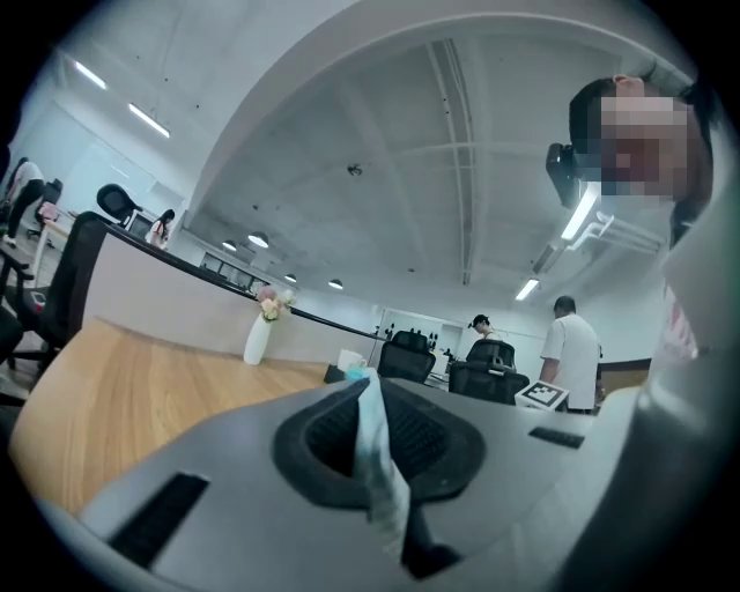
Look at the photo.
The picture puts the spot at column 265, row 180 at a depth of 306cm.
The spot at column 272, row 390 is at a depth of 45cm.
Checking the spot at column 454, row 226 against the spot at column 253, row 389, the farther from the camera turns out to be the spot at column 454, row 226.
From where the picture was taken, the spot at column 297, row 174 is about 286cm away.
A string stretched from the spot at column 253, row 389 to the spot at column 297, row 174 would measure 375cm.
